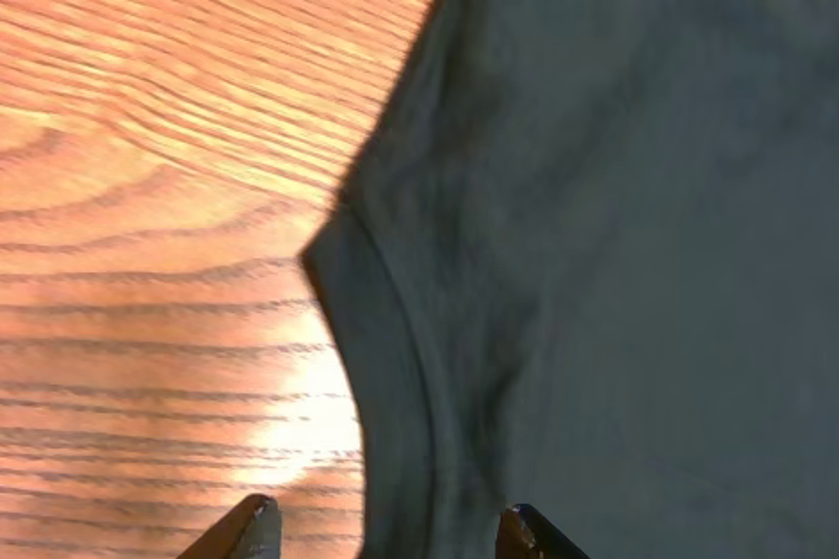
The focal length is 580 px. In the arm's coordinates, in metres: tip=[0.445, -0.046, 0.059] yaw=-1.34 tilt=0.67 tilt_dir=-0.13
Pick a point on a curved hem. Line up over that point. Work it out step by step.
Curved hem: pixel (401, 410)
Spot straight below the gripper: (324, 482)
Error right in the image ≈ 0.021 m
Error up in the image ≈ 0.021 m
Image right, in the arm's axes = (cos(yaw), sin(yaw)) = (cos(-1.34), sin(-1.34)) = (0.229, -0.973)
Image up, in the arm's axes = (-sin(yaw), cos(yaw)) = (0.973, 0.229)
Move = error right · image right + error up · image up = 0.021 · (0.229, -0.973) + 0.021 · (0.973, 0.229) = (0.025, -0.016) m
New position = tip + move = (0.445, -0.046) + (0.025, -0.016) = (0.470, -0.062) m
Distance to move = √(0.025² + (-0.016)²) = 0.030 m
Lined up already (within 0.02 m)? 0.030 ≥ 0.02, so no
